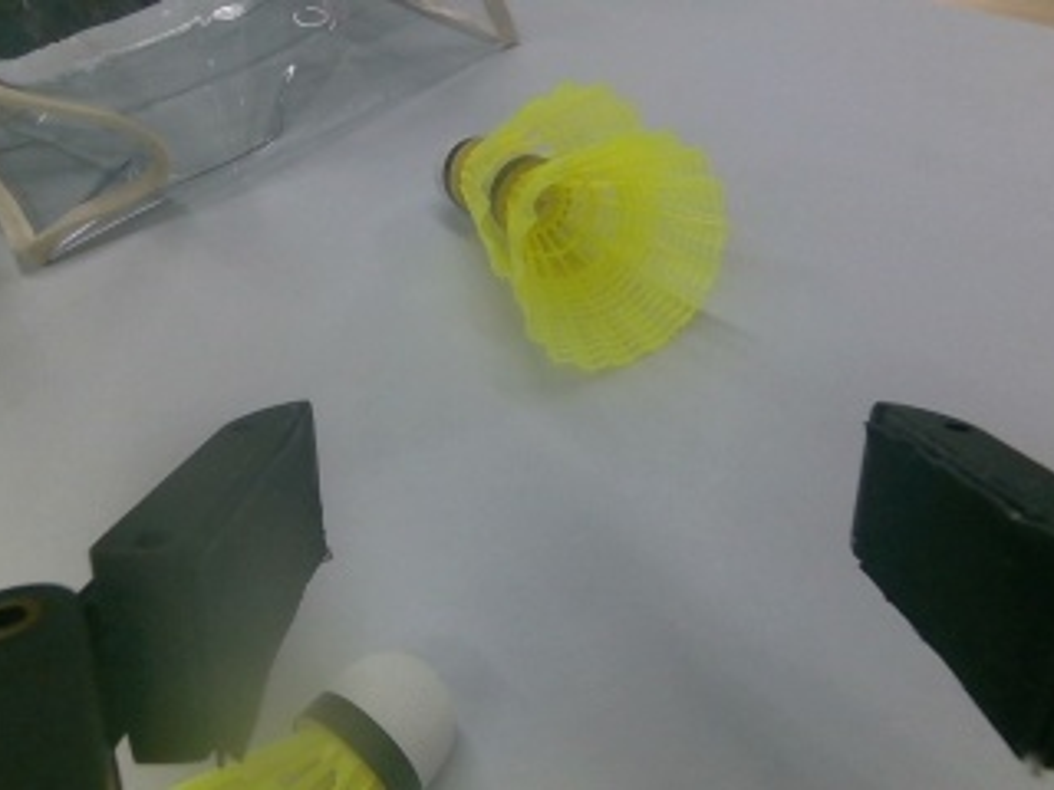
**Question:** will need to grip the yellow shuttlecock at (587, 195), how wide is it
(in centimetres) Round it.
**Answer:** 6 cm.

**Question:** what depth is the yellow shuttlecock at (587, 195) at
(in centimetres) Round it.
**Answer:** 22 cm.

